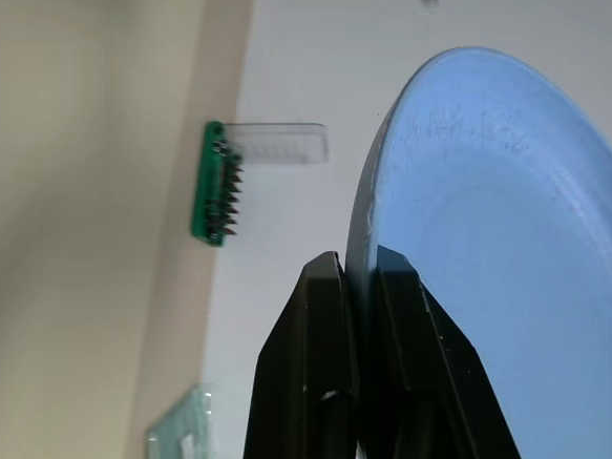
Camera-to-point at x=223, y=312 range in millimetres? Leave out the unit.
635
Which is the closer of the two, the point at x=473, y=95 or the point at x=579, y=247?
point at x=473, y=95
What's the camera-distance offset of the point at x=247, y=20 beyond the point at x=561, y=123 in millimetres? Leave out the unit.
523
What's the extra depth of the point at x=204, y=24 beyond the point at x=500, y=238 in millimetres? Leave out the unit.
367
